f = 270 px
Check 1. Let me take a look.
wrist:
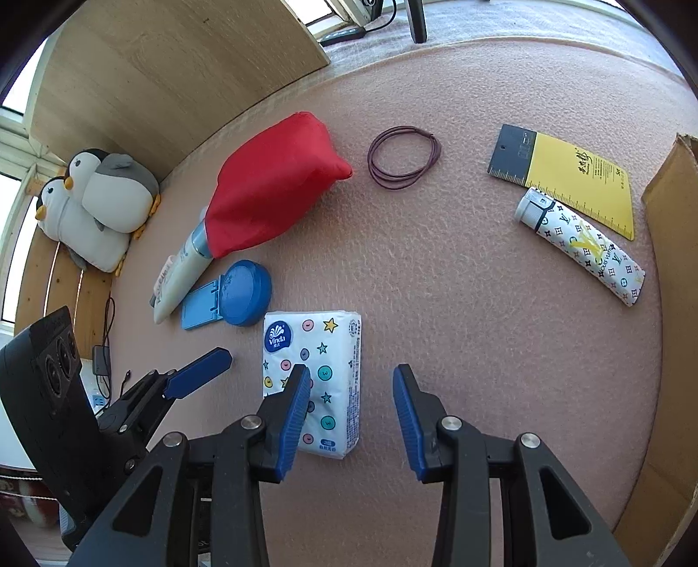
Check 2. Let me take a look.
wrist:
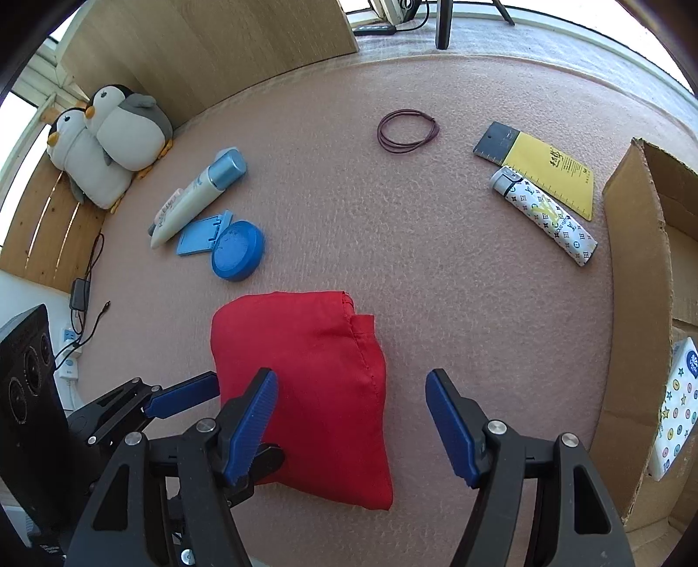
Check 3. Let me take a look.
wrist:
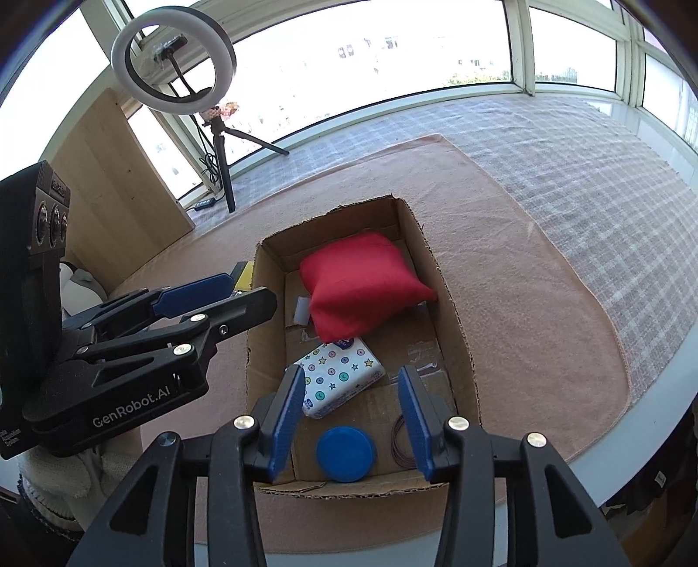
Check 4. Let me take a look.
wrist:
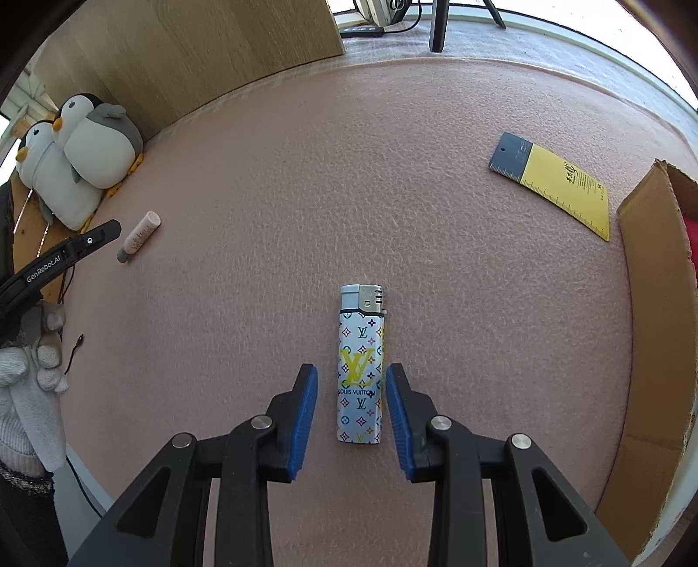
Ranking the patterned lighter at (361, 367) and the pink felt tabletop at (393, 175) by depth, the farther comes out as the pink felt tabletop.
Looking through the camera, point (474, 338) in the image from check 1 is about 0.118m away.
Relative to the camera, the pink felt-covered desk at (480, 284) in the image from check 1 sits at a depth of 0.121m.
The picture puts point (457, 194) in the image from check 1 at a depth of 0.133m.
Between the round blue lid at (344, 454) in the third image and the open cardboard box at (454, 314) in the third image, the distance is 0.137m.
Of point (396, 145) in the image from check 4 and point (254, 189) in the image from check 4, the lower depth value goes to point (396, 145) in the image from check 4.
